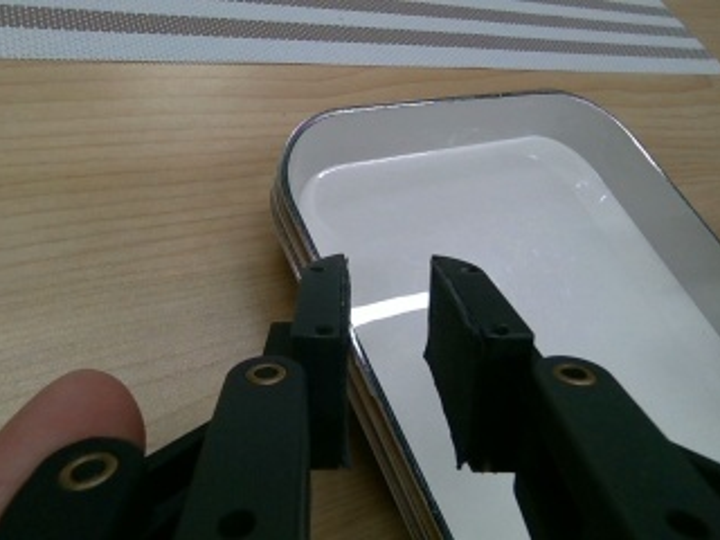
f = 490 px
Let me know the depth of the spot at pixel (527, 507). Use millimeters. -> 71 millimeters, roughly.
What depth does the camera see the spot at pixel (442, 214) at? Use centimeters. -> The depth is 17.4 centimeters.
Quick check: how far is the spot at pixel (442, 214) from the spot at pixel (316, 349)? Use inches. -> Roughly 4.4 inches.
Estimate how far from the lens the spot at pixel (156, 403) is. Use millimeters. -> Looks like 118 millimeters.
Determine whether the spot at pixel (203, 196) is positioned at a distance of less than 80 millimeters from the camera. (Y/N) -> N
